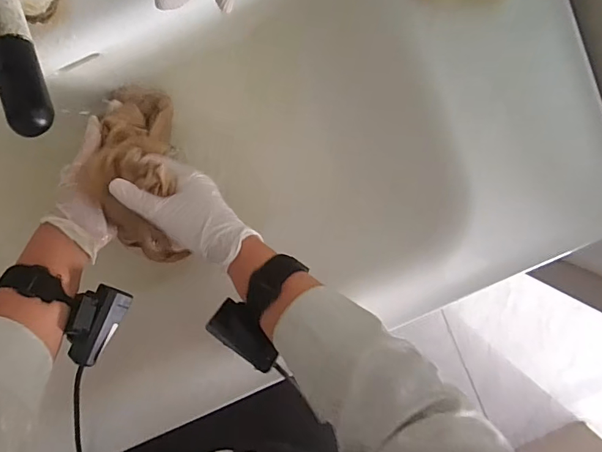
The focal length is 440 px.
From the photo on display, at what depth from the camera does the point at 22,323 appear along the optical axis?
0.349m

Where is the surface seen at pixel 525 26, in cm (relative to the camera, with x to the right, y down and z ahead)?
(20.7, -18.7, 41.8)

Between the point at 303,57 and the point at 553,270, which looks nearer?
the point at 303,57

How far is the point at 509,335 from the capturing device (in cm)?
147.6

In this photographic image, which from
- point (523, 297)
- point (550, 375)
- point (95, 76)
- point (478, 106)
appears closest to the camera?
point (478, 106)

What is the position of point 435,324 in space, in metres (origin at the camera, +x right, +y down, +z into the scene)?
(0.404, 0.295, 1.453)

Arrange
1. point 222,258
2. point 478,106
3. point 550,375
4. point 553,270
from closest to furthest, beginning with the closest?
1. point 222,258
2. point 478,106
3. point 553,270
4. point 550,375

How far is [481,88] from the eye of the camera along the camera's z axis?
1.448ft

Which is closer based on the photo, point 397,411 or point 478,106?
point 397,411

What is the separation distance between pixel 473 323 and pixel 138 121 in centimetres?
126.8

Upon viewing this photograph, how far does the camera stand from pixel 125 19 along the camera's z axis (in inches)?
15.00

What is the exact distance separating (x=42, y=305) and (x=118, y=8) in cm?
26.8

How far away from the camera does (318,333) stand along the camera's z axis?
0.340m

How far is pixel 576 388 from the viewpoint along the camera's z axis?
1.553 m

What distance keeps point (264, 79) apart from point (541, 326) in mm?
1303

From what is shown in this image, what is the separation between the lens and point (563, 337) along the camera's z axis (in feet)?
4.847

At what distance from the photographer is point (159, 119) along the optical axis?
48.3 centimetres

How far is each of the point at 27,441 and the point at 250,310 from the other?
19.3cm

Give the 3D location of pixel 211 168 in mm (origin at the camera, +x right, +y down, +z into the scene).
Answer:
(-114, -74, 546)

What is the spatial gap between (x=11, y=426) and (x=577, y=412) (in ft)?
5.625

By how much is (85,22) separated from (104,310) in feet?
0.851

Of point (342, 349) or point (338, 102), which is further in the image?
point (338, 102)

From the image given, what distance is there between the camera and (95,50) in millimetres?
391
